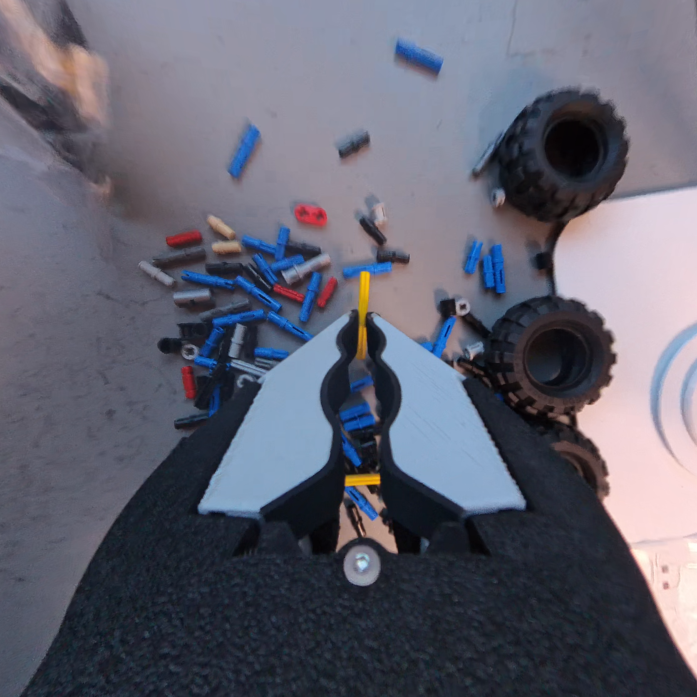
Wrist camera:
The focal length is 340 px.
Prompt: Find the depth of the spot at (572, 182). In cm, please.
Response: 14.2

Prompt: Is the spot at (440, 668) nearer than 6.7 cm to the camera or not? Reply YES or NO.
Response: YES

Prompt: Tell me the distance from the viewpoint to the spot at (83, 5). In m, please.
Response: 0.160

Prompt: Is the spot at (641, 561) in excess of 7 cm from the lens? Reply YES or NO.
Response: YES

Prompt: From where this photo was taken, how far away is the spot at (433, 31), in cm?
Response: 16.3

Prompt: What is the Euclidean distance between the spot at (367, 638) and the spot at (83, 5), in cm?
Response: 25.7

